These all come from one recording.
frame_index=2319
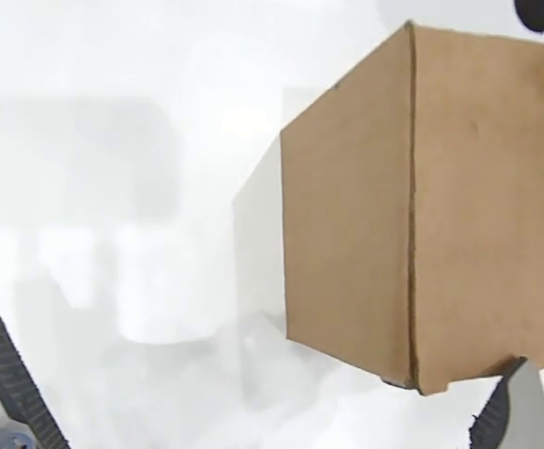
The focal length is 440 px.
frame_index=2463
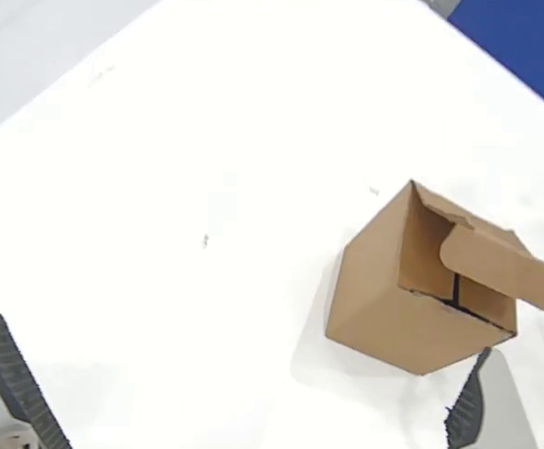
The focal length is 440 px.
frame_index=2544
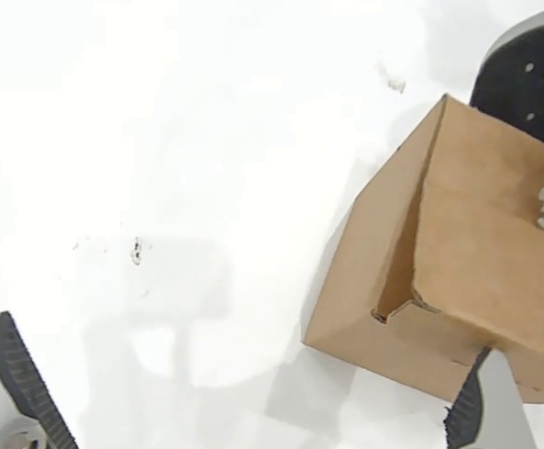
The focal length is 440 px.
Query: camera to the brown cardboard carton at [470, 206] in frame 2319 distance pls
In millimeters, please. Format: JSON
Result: {"answer_mm": 105}
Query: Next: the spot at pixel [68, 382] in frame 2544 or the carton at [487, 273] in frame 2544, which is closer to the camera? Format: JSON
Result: {"answer": "carton at [487, 273] in frame 2544"}
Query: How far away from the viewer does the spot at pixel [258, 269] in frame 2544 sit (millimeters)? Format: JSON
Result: {"answer_mm": 208}
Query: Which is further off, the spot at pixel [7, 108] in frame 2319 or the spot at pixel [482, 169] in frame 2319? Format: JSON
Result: {"answer": "spot at pixel [7, 108] in frame 2319"}
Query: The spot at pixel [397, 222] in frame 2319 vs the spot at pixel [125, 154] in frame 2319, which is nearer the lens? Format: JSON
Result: {"answer": "spot at pixel [397, 222] in frame 2319"}
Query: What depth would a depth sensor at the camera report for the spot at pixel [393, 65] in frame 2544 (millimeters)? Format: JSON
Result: {"answer_mm": 257}
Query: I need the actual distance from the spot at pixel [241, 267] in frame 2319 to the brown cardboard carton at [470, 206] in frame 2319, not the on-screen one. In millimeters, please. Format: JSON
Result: {"answer_mm": 86}
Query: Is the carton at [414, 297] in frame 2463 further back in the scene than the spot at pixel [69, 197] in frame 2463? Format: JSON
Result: {"answer": false}
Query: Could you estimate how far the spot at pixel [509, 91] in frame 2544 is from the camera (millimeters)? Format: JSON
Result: {"answer_mm": 165}
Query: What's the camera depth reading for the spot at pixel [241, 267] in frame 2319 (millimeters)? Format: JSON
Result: {"answer_mm": 167}
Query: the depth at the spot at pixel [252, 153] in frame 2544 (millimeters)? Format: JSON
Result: {"answer_mm": 227}
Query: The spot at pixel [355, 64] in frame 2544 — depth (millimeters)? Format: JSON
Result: {"answer_mm": 253}
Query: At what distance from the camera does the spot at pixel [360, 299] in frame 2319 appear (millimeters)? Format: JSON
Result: {"answer_mm": 118}
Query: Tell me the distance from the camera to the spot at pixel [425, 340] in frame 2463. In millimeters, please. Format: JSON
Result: {"answer_mm": 270}
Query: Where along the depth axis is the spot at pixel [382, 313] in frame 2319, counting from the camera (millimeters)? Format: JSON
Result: {"answer_mm": 108}
